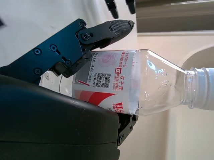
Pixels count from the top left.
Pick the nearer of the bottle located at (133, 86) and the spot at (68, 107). the spot at (68, 107)
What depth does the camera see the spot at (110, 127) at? 8.2 centimeters
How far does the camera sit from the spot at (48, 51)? 7.4 centimeters
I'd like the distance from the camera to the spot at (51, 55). 7.5 centimeters
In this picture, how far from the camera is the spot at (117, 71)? 9.1 centimeters
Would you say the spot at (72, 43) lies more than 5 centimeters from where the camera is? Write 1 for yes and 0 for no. 1
